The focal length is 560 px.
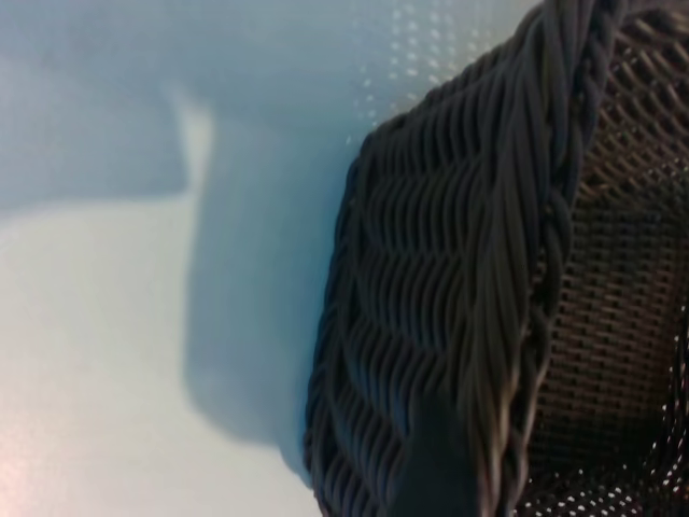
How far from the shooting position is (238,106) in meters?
0.19

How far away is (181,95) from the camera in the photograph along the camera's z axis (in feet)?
0.57

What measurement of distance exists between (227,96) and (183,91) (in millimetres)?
14

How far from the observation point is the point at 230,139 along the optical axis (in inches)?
7.34

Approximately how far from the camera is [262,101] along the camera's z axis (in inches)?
7.47

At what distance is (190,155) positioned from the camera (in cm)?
18.0

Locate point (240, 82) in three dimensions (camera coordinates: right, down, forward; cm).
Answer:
(-3.7, -5.3, 18.4)

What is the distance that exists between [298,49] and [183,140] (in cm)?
5.2

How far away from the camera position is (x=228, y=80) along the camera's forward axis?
182mm

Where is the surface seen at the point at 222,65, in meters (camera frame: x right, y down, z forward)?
(-0.042, -0.058, 0.180)

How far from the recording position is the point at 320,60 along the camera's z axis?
19.8cm

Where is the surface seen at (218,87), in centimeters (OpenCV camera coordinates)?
(-4.3, -5.1, 18.1)

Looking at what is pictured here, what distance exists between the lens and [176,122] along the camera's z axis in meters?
0.18

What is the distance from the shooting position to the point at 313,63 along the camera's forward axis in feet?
0.65
